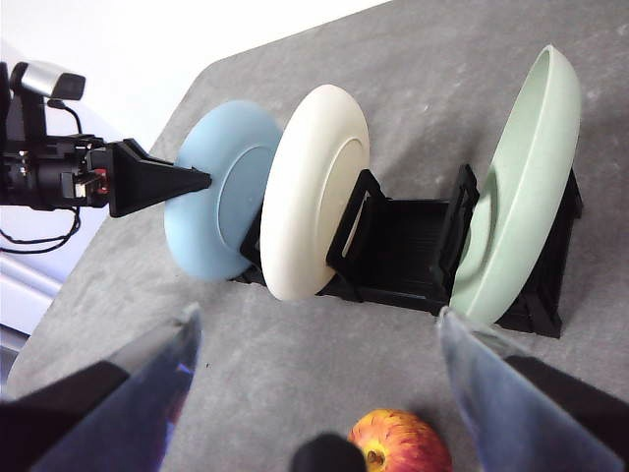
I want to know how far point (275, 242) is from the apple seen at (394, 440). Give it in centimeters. 15.6cm.
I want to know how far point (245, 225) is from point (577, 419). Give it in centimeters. 41.0cm.
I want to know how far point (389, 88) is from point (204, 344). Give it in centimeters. 40.8cm.
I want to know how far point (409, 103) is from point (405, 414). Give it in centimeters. 38.8cm.
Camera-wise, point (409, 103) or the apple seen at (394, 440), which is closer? The apple seen at (394, 440).
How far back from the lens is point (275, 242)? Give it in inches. 12.7in.
